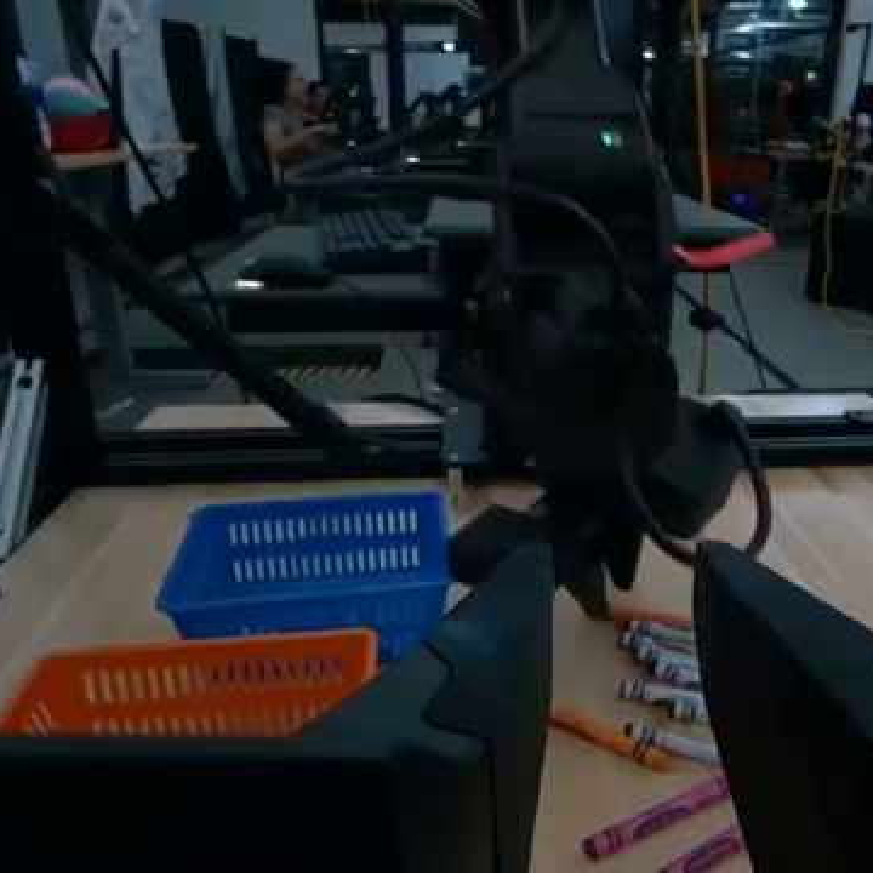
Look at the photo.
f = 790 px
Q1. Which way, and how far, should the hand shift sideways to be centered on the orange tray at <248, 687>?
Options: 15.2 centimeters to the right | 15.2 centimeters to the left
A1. 15.2 centimeters to the left

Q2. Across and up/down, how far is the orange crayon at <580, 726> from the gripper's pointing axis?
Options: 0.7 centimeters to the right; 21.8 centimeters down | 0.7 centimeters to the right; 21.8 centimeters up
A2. 0.7 centimeters to the right; 21.8 centimeters down

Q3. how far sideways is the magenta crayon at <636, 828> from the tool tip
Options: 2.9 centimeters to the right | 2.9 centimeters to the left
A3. 2.9 centimeters to the right

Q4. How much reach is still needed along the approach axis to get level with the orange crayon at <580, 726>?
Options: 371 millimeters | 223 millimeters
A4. 223 millimeters

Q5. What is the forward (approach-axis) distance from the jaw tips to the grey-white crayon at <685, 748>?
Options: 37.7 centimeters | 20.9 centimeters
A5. 20.9 centimeters

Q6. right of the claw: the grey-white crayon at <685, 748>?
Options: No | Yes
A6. Yes

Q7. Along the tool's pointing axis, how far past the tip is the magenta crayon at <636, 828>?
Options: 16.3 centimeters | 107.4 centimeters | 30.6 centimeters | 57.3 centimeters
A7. 16.3 centimeters

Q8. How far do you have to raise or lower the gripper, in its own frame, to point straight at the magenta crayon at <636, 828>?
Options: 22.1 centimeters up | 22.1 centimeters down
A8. 22.1 centimeters down

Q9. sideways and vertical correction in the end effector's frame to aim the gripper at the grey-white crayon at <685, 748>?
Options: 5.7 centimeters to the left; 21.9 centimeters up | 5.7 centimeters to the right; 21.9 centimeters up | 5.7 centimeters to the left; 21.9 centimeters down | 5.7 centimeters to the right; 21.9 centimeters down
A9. 5.7 centimeters to the right; 21.9 centimeters down

